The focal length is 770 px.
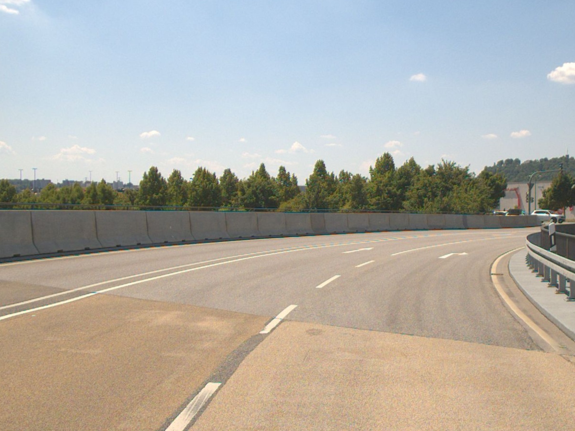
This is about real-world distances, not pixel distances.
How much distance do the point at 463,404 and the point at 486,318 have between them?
220 inches

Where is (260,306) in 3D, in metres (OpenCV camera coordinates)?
(-0.43, 1.42, 12.69)

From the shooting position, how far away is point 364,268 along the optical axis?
68.9 ft

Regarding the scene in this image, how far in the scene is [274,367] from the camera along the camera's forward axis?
7.84 m

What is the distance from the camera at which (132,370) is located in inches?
296

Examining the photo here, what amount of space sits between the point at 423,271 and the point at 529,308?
796cm

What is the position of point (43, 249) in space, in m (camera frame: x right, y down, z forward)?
(-6.50, 0.85, 21.25)

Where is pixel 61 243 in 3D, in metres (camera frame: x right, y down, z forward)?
(-6.33, 0.75, 22.30)

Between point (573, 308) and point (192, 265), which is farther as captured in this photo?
point (192, 265)

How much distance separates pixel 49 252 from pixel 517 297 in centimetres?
1276

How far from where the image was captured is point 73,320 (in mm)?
10551

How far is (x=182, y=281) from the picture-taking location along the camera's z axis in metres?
16.3

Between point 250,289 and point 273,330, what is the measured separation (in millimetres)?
4770

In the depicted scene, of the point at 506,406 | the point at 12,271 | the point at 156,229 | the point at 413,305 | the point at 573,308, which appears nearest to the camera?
the point at 506,406

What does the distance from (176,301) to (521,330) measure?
5.62 metres

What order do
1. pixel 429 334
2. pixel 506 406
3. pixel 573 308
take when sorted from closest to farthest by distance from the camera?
pixel 506 406, pixel 429 334, pixel 573 308

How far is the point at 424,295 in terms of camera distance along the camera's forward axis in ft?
49.3

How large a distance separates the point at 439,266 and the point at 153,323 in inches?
545

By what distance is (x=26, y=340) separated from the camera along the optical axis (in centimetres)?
904

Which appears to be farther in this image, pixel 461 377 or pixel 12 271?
pixel 12 271

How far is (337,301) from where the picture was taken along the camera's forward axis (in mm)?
13706

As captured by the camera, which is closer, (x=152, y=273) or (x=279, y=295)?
(x=279, y=295)

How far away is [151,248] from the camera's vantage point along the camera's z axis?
26667 millimetres
